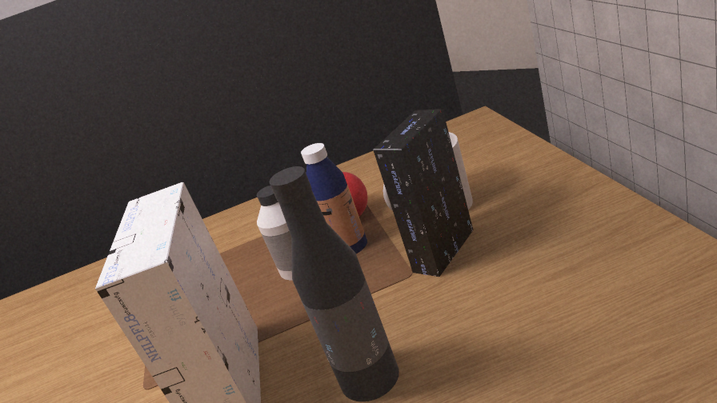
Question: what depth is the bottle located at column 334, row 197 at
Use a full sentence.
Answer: In camera coordinates, the bottle located at column 334, row 197 has a depth of 73.4 cm.

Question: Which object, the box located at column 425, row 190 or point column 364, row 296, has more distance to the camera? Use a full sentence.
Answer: Comparing point column 364, row 296 and the box located at column 425, row 190, the more distant object is the box located at column 425, row 190.

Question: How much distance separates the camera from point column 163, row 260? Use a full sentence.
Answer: Relative to the camera, point column 163, row 260 sits at a depth of 46.8 cm.

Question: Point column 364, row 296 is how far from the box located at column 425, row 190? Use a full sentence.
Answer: The distance from the box located at column 425, row 190 to point column 364, row 296 is 17.4 cm.

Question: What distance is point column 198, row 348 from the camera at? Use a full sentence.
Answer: Seen from the camera, point column 198, row 348 lies at a depth of 50.5 cm.

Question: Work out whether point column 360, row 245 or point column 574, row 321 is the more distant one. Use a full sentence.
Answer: Of the pair point column 360, row 245 and point column 574, row 321, the one farther out is point column 360, row 245.

